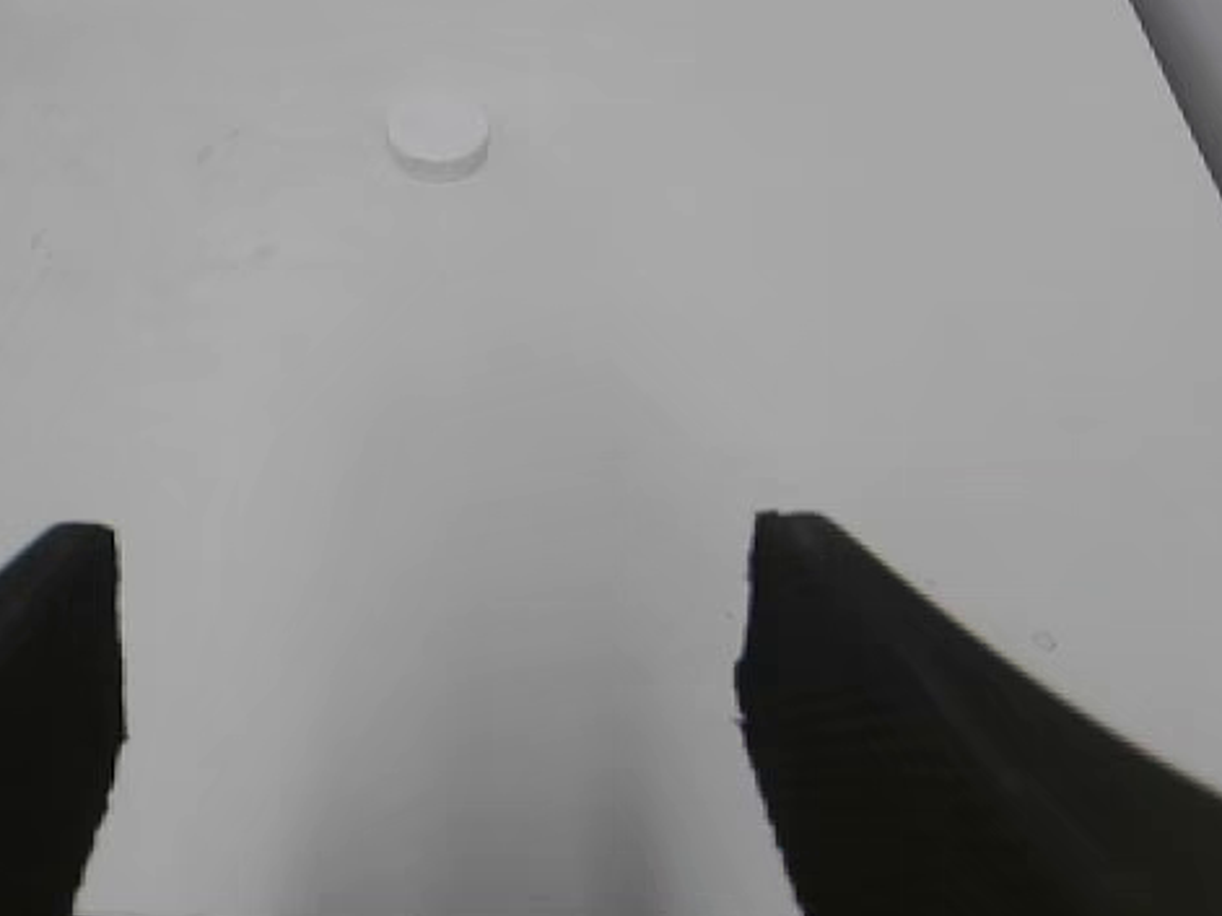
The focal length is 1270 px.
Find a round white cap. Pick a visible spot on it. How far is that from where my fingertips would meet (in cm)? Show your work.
Where the fingertips would meet: pixel (439, 613), depth ≈ 12.1 cm
Round white cap: pixel (437, 133), depth ≈ 48.3 cm
Ahead = object depth − fingertip depth = 48.3 − 12.1 = 36.2 cm
Right of the fingertips ≈ -0.4 cm
Down from the fingertips ≈ -10.6 cm
Distance = √(ahead² + right² + down²) = √(36.2² + (-0.4)² + (-10.6)²) = 37.7 cm
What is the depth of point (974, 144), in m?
0.500
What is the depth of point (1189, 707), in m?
0.368
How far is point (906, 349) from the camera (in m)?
0.439
